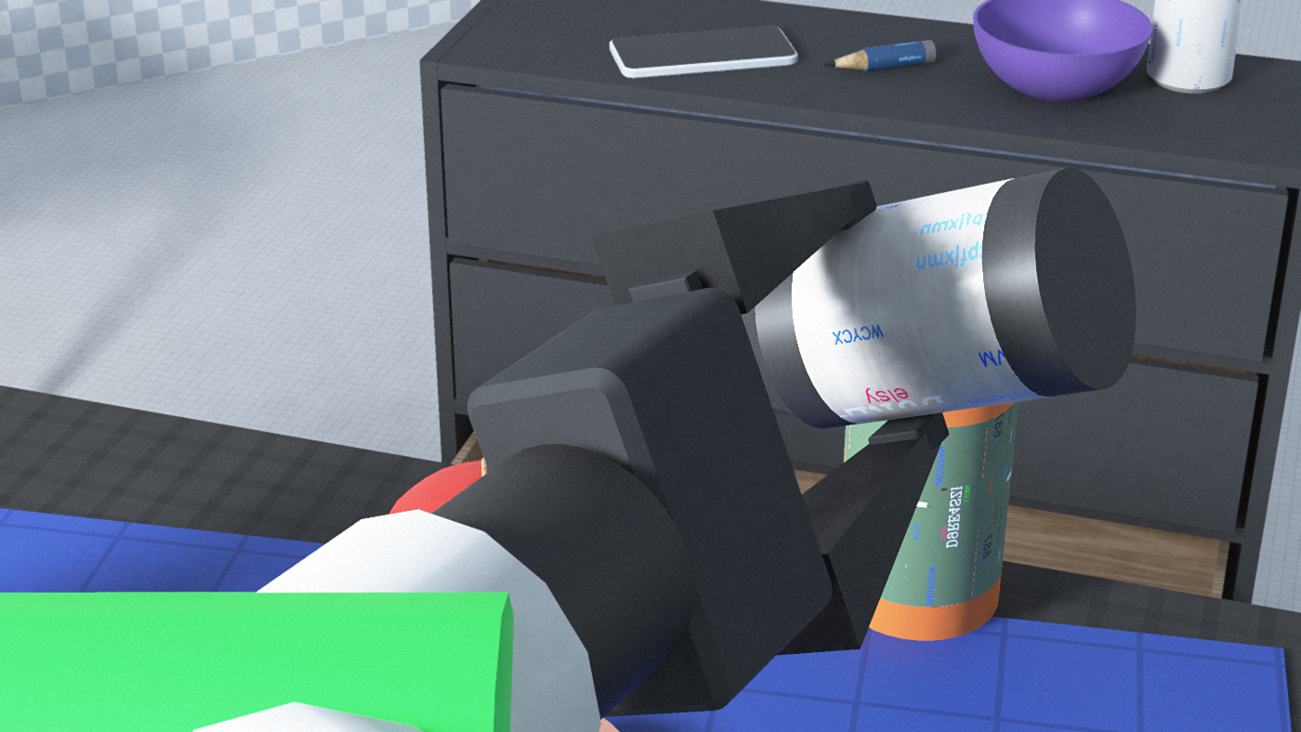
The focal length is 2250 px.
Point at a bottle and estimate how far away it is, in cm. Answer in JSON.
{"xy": [953, 306], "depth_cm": 57.8}
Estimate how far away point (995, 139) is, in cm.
170.6
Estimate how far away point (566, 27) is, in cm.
188.4
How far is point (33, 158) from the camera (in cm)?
318.0
